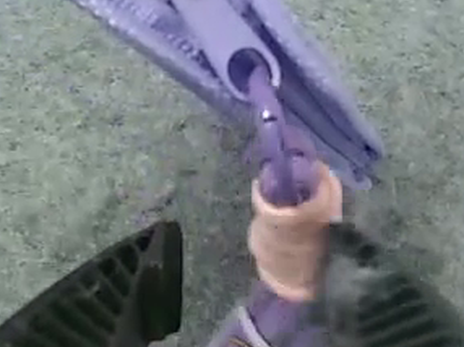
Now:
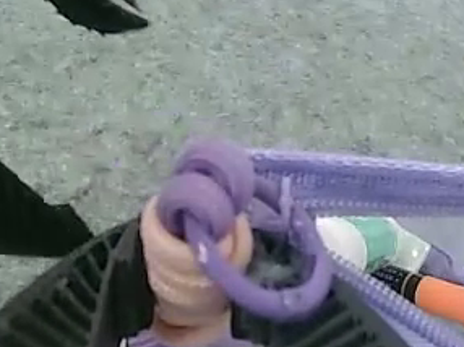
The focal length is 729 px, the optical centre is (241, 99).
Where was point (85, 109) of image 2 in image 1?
[165, 99]
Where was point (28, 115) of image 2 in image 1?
[99, 110]
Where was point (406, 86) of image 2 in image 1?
out of view
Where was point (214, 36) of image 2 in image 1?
[313, 4]
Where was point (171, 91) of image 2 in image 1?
hidden
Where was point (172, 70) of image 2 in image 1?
hidden
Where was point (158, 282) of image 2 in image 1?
moved
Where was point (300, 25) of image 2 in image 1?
out of view
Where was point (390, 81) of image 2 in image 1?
out of view
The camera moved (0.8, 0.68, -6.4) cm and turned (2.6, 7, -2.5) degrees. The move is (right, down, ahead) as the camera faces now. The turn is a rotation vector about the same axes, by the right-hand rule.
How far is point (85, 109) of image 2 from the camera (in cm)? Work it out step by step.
Same point in image 1: (165, 99)
Lens distortion: small
Without the rotation = (165, 99) rotated by (-2.6, -7, 2.5) degrees = (73, 127)
Disparity in y = 127 − 109 = 18 px
Pixels from centre = 127 − 99 = 28 px
Depth = (focal length × move down − pixels from centre × move ahead) ÷ disparity = (729 × 0.68 − 28 × (-6.4)) ÷ 18 = (495.72 − (-179.2)) ÷ 18 = 674.92 ÷ 18 = 37.5 cm
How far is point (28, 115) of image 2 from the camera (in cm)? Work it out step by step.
Same point in image 1: (99, 110)
Lens distortion: small
Without the rotation = (99, 110) rotated by (-2.6, -7, 2.5) degrees = (2, 136)
Disparity in x = 2 − 28 = -26 px
Pixels from centre = 2 − 241 = -239 px
Depth = (focal length × move right − pixels from centre × move ahead) ÷ disparity = (729 × 0.8 − (-239) × (-6.4)) ÷ (-26) = (583.2 − 1529.6) ÷ (-26) = -946.4 ÷ (-26) = 36.4 cm
